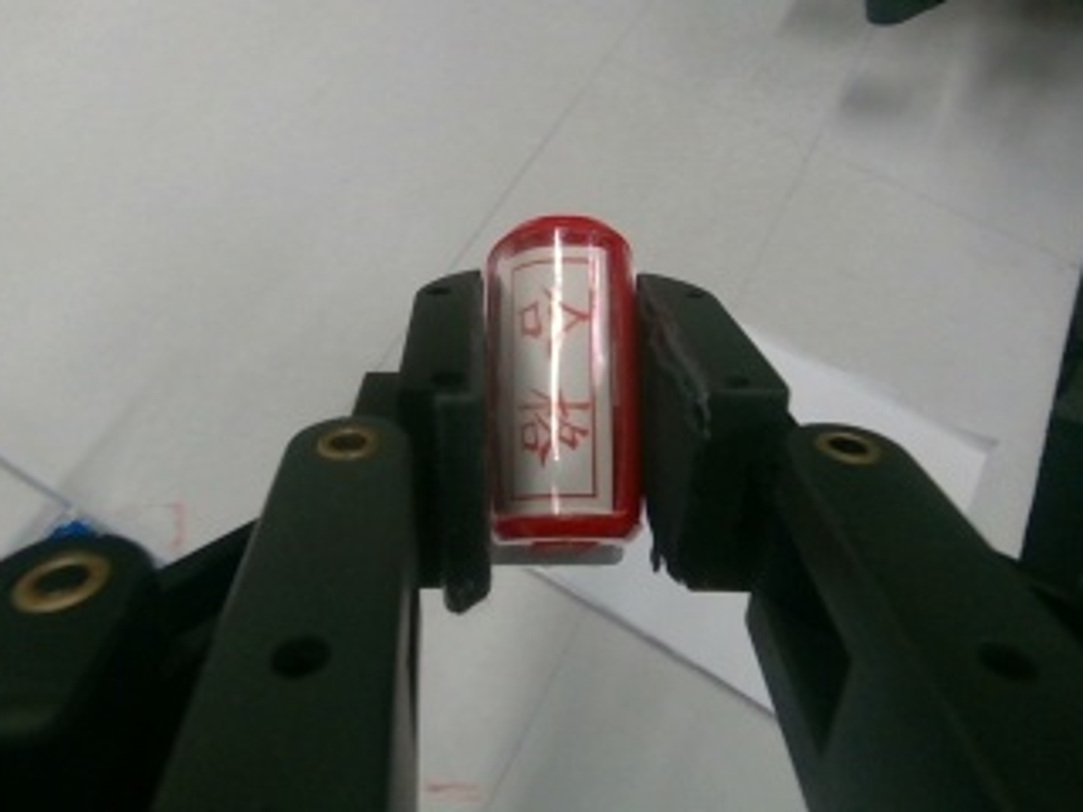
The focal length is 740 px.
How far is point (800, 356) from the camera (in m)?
0.245
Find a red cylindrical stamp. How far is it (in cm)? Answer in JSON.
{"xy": [560, 262], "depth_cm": 10.6}
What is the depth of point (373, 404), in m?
0.093
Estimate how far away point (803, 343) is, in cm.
25.0
